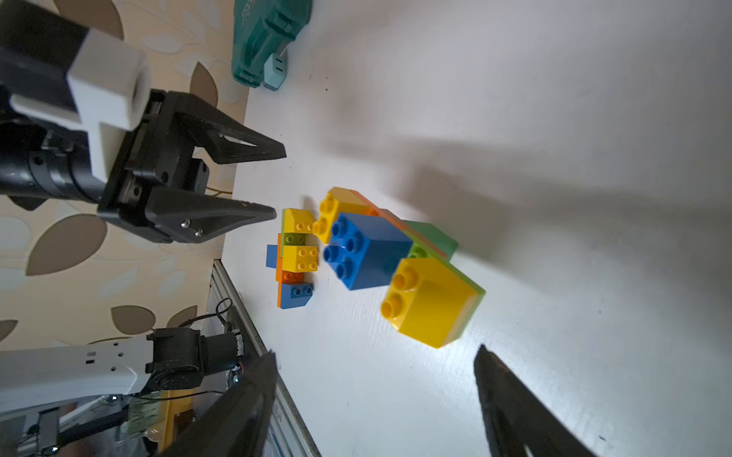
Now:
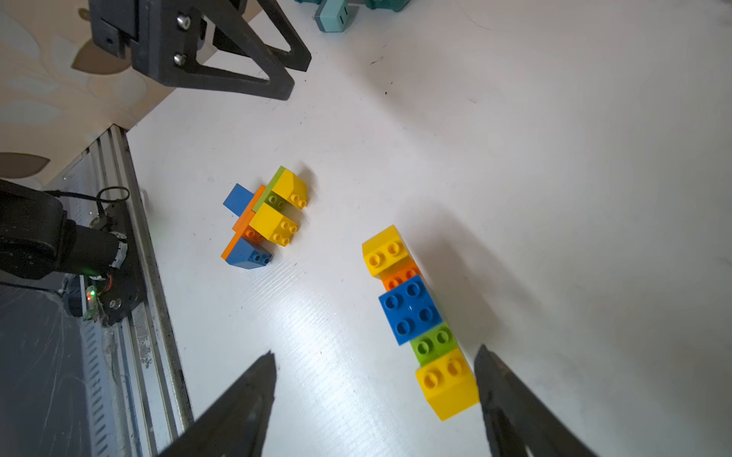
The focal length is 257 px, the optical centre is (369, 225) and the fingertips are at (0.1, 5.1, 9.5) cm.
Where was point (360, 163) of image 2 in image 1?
[333, 160]
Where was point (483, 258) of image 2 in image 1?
[460, 155]
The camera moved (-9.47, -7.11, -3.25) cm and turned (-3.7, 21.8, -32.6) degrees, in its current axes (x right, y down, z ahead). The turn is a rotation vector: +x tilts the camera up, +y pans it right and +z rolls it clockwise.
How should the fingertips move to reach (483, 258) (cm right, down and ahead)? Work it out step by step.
Same point in image 1: (460, 155)
Lens distortion: small
With the camera's turn undone = (460, 155) rotated by (3.7, -21.8, 32.6) degrees = (390, 174)
Disparity in x = 390 - 483 = -93 px
Pixels from centre = 390 - 369 = 21 px
Depth = (focal length · move right - pixels from centre · move ahead) / disparity = (257 · (-9.47) - 21 · (-3.25)) / (-93) = (-2433.79 - (-68.25)) / (-93) = -2365.54 / (-93) = 25.4 cm
Right of the camera ≈ 11.2 cm
Down from the camera ≈ 3.1 cm
Offset = (right, down, depth) - fingertips = (11.2, 3.1, 25.4) - (0.1, 5.1, 9.5) = (11.1, -2.0, 15.9) cm
Between the fingers? no
